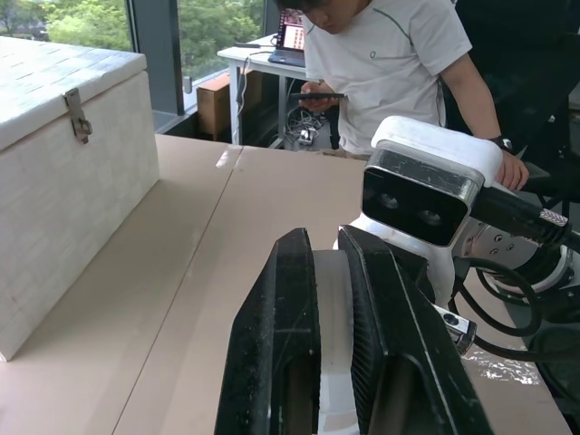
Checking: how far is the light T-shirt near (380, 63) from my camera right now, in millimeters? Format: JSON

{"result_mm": 969}

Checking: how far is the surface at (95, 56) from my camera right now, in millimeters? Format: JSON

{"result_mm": 410}

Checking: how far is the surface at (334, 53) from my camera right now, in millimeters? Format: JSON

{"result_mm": 1028}

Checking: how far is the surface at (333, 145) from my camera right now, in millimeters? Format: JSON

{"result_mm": 1270}

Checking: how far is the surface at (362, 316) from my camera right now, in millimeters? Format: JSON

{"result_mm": 68}

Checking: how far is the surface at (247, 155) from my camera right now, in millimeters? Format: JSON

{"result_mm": 666}

